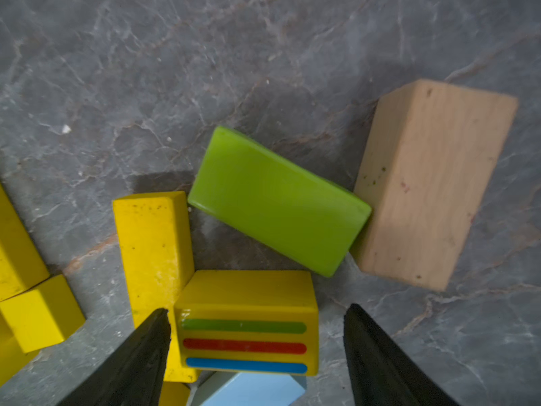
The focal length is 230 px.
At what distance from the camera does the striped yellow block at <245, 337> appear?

The camera is separated from the striped yellow block at <245, 337> by 8.6 centimetres.

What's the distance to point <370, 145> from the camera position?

Along the camera's viewing axis, point <370, 145> is 9.5 centimetres out.

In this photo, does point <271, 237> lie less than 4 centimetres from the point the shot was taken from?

No.

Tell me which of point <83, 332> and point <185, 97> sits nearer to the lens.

Comparing point <83, 332> with point <185, 97>, the nearer to the camera is point <185, 97>.

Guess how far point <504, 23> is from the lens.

The camera depth at point <504, 23> is 9.1 centimetres.

